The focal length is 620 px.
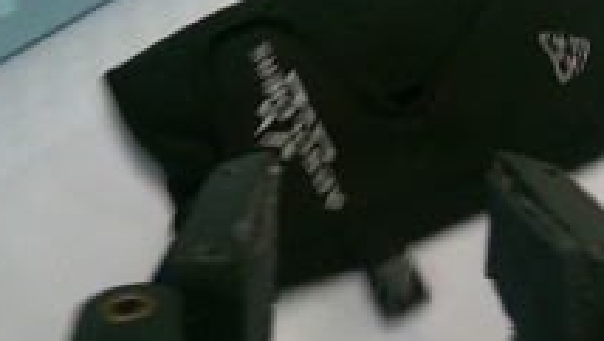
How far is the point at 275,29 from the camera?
0.567 feet

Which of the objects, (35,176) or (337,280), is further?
(35,176)

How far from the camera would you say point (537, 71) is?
0.541ft

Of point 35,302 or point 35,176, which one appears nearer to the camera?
point 35,302

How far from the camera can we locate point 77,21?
22.5 cm

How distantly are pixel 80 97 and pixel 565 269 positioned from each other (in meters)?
0.174

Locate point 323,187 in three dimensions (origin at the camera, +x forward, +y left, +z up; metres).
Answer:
(0.158, -0.006, -0.004)

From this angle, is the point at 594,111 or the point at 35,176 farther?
the point at 35,176

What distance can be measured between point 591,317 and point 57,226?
0.152m

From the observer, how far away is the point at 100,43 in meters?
0.218

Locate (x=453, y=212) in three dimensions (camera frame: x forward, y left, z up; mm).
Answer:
(161, -40, -11)

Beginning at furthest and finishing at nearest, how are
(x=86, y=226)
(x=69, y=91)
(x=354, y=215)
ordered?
(x=69, y=91), (x=86, y=226), (x=354, y=215)

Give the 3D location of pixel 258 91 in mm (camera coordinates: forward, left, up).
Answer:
(167, 12, 21)

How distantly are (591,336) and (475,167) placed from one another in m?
0.092

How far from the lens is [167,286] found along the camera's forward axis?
0.073 meters

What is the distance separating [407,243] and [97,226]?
3.49 inches

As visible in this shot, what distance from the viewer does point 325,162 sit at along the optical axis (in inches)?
6.28

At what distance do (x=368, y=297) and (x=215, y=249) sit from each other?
90 millimetres

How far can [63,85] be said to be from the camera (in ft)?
0.687

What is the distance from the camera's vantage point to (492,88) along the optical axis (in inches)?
6.45

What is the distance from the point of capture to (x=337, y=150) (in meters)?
0.160

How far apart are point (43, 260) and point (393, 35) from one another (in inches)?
4.60

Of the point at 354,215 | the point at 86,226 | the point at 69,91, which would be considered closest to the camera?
the point at 354,215
